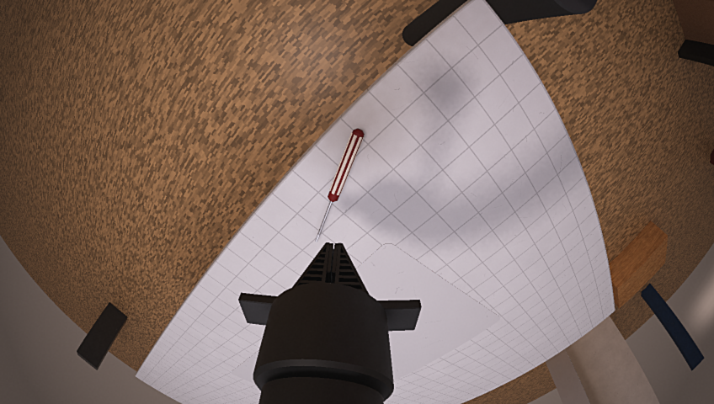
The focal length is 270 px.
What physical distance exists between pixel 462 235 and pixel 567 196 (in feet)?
0.494

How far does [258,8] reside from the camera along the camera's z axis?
802mm

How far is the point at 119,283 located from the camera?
1.568 meters

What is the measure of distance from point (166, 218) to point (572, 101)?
2134 mm

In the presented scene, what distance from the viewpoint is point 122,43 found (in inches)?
31.34

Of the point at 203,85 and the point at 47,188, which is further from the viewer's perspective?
the point at 47,188

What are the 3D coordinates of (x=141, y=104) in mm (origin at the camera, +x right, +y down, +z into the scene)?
(-1018, -458, 952)

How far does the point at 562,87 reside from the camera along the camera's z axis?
2.969 ft

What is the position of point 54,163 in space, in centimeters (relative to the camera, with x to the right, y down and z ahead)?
(-214.7, -27.2, 106.5)

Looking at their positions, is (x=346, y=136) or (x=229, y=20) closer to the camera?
(x=346, y=136)

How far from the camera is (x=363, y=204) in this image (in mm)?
278

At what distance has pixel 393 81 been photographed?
0.220m

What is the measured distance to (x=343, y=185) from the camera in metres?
0.261

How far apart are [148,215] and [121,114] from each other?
591mm

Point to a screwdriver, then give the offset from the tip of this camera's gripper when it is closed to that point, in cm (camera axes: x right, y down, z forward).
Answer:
(343, 171), offset (0.2, -6.2, 7.3)

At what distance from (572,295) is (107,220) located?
2229 millimetres

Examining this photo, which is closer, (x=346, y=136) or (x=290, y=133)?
(x=346, y=136)

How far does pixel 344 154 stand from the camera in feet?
0.800
